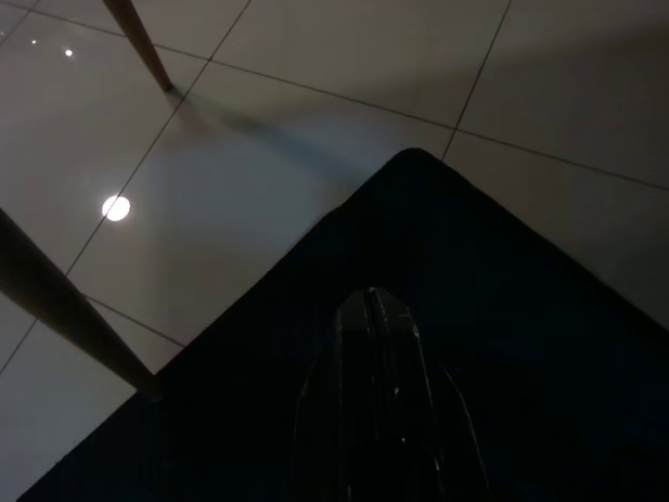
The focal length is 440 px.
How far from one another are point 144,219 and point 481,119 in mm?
721

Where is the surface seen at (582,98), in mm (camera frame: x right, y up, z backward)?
(502, 309, -878)

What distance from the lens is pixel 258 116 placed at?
3.117 ft

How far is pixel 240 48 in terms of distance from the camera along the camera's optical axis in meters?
1.028

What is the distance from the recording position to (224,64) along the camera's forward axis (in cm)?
101.6

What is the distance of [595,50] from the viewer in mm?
903

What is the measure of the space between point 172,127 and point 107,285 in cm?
37.1

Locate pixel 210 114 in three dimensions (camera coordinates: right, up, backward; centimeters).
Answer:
(-27.4, 30.2, -97.1)

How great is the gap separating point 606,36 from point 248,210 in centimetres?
83.1

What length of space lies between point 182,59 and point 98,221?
1.428 feet

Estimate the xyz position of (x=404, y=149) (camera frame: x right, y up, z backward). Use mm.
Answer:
(142, 206, -886)

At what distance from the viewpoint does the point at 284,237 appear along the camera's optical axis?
85.0cm

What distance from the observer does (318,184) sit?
882mm

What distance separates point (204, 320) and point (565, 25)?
969 millimetres

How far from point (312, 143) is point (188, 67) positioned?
38.1 centimetres

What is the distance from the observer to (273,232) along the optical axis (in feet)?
2.811

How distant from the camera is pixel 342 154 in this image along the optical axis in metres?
0.900

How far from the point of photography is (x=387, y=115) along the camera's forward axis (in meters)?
0.919
